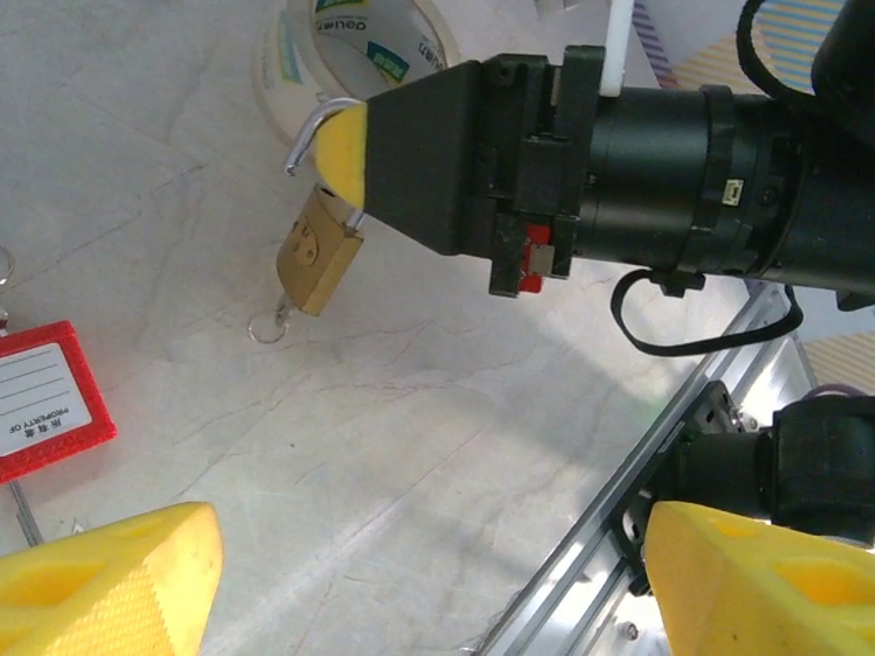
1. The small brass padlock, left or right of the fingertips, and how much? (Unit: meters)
left 0.044m
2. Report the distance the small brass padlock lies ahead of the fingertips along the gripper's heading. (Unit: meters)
0.137m
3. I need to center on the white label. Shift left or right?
left
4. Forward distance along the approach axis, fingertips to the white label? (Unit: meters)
0.082m
